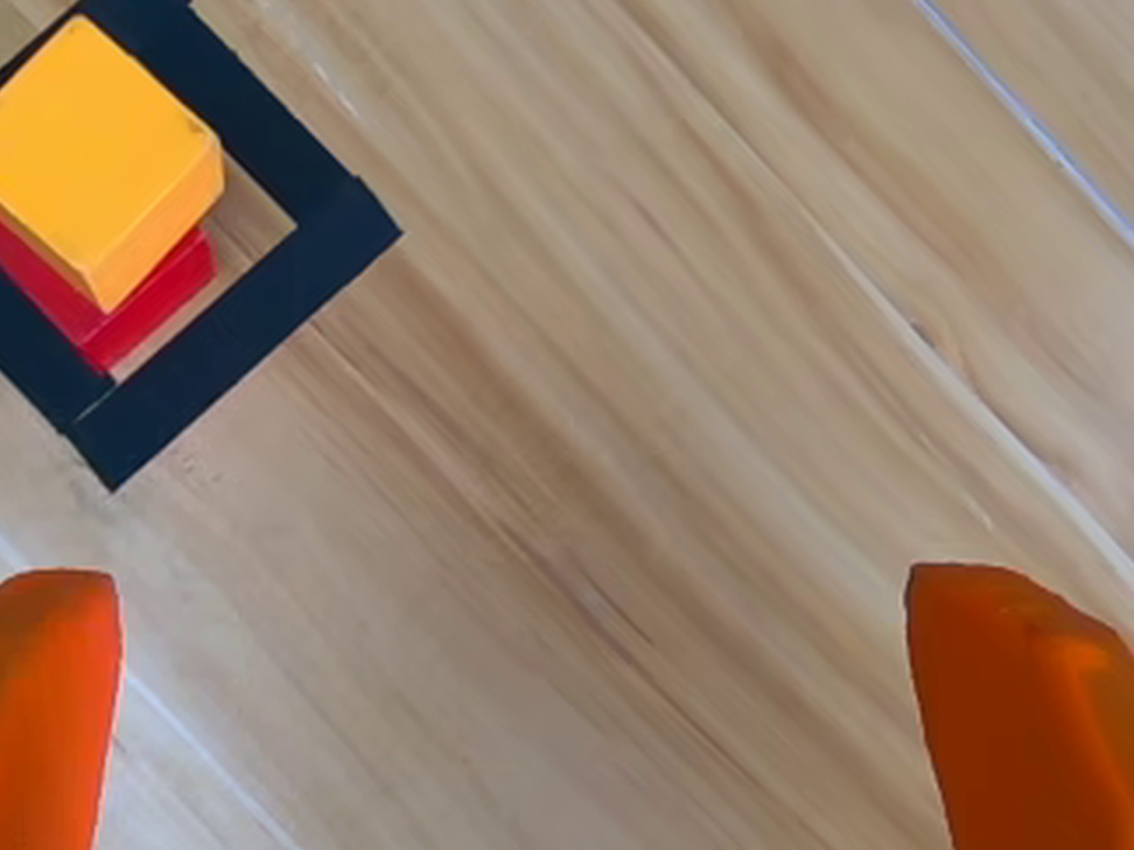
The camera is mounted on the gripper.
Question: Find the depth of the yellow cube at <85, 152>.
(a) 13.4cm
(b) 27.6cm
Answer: (b)

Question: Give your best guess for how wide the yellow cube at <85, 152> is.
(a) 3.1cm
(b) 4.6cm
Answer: (b)

